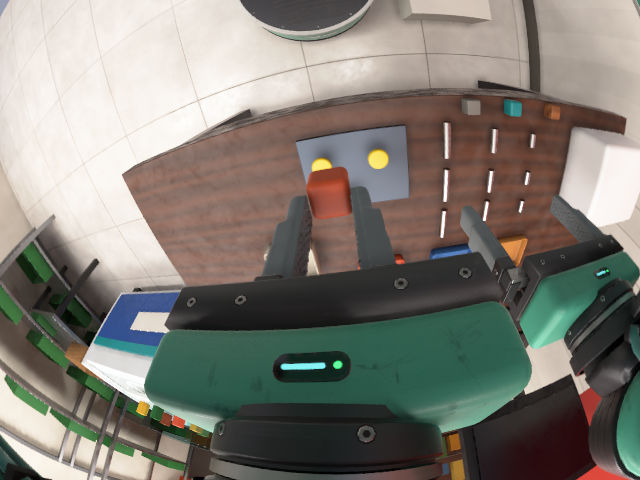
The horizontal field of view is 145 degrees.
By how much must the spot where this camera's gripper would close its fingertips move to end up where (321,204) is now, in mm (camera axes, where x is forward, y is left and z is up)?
(-1, 6, 0)

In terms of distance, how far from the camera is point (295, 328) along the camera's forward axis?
68 millimetres

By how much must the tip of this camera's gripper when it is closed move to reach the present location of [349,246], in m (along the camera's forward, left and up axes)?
(0.416, -0.061, -0.038)

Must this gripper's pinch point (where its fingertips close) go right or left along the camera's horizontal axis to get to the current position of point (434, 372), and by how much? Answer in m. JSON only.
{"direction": "right", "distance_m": 0.018}

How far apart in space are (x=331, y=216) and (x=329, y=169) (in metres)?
0.033

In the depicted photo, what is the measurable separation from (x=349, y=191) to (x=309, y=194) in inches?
1.00

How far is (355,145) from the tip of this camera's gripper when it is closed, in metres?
0.306

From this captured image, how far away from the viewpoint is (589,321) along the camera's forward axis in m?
0.081

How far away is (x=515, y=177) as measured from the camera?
17.40 inches

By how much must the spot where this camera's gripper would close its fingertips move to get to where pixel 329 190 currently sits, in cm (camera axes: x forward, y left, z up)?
(-0.7, 0.1, 0.8)

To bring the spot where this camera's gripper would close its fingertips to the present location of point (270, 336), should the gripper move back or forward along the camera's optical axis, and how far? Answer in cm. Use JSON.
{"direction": "back", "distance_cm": 9.9}

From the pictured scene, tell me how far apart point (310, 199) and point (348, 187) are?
0.084 feet

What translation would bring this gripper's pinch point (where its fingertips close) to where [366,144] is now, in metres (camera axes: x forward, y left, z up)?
(0.261, -0.076, 0.147)

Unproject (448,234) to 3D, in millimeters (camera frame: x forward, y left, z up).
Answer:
(546, -303, 13)

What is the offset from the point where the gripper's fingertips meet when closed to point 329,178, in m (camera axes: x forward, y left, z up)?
(-0.007, 0.001, 0.016)

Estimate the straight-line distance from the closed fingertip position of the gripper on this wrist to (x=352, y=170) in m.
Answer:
0.316

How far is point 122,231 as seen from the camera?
1.675m

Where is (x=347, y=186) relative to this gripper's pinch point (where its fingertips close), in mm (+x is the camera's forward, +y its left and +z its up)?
(-8, -10, 10)

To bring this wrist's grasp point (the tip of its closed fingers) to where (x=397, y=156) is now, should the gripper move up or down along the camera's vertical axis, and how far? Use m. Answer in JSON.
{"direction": "up", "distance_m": 0.130}

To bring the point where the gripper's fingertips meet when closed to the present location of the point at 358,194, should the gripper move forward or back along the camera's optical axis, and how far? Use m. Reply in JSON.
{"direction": "back", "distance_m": 0.019}
